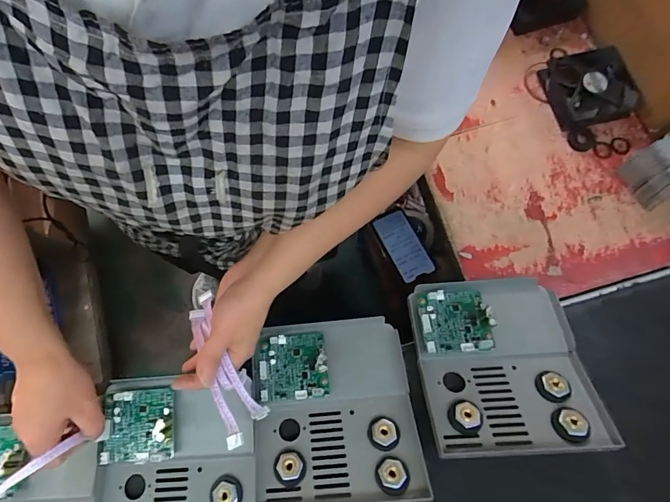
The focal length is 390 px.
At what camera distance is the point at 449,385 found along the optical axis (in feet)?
1.361

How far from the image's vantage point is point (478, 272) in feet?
1.594

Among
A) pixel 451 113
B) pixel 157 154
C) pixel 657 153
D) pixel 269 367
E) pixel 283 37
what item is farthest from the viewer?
pixel 657 153

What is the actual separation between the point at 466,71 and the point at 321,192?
13.3cm

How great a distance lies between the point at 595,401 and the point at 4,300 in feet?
1.711

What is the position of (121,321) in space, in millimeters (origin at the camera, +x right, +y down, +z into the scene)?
(-652, 215, 1128)

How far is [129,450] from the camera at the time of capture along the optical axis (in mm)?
359

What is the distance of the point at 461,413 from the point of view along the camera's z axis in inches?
15.35

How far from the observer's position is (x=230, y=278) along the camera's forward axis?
1.172ft

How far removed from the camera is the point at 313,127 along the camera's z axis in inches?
8.58

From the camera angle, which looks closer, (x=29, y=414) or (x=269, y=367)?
(x=29, y=414)

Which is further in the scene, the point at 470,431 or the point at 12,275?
the point at 470,431

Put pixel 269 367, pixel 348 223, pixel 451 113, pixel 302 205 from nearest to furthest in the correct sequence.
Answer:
pixel 302 205
pixel 451 113
pixel 348 223
pixel 269 367

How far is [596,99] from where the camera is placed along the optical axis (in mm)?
536

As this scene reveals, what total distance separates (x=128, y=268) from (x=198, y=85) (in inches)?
47.34

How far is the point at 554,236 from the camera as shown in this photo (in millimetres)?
507

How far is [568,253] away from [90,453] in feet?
1.883

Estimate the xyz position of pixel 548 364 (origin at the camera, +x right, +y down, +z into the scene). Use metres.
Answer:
(0.215, 0.116, 0.425)

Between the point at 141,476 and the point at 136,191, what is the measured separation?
306mm

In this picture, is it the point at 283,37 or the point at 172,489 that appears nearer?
the point at 283,37

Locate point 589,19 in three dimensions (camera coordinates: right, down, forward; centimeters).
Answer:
(33.5, -31.0, 56.0)

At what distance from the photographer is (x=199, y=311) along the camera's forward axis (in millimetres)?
415

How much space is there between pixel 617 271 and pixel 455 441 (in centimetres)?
29.0
